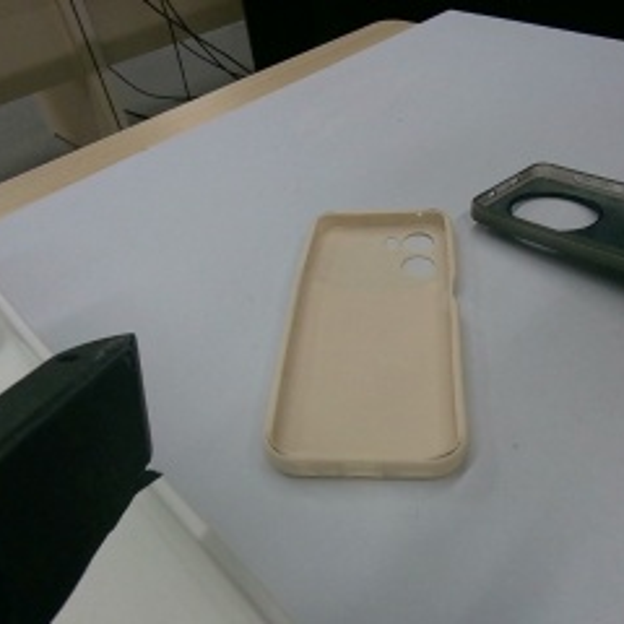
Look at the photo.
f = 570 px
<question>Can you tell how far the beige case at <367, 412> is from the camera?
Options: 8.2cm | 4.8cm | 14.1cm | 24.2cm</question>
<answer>24.2cm</answer>
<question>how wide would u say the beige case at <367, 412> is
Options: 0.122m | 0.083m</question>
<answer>0.083m</answer>
